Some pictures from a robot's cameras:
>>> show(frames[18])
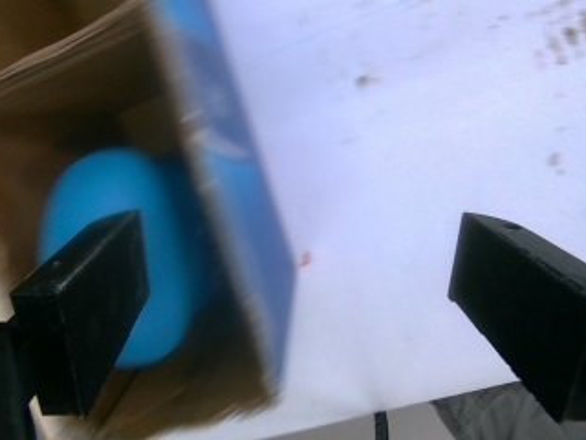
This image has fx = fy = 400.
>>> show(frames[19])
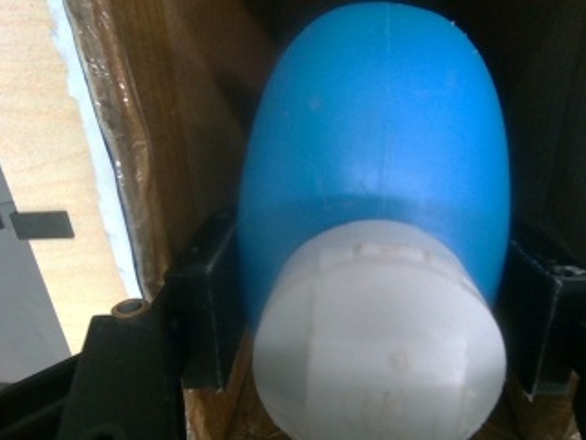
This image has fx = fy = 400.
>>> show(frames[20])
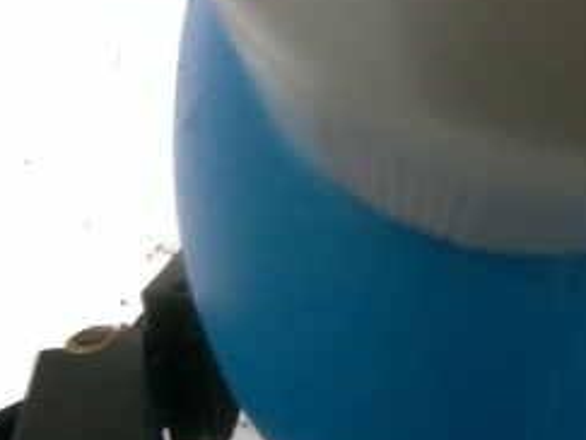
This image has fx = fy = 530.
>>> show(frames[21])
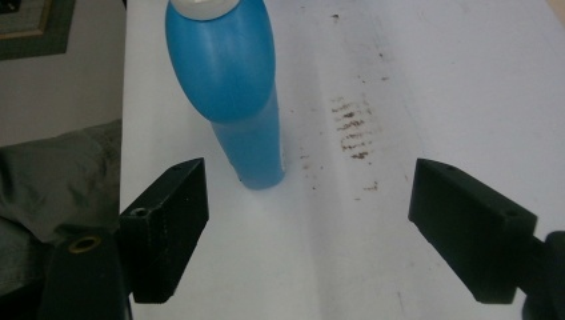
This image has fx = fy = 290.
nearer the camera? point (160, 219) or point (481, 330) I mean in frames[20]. point (481, 330)
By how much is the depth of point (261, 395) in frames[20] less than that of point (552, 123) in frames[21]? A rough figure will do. 215 mm
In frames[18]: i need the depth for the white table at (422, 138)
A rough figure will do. approx. 291 mm
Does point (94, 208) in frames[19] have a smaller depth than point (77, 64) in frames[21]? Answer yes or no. yes
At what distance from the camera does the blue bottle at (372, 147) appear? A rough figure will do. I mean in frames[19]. approx. 70 mm
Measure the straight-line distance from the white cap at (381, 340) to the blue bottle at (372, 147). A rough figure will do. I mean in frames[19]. approx. 33 mm
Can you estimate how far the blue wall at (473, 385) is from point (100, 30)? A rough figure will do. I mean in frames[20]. approx. 238 mm
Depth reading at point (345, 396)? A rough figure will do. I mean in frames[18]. approx. 336 mm
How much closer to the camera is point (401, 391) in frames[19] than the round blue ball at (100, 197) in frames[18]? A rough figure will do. 92 mm
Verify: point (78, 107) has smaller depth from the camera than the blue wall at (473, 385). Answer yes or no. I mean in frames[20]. no
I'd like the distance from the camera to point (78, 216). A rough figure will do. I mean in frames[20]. approx. 225 mm
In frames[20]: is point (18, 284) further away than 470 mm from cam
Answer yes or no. no
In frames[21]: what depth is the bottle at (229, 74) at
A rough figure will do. approx. 136 mm
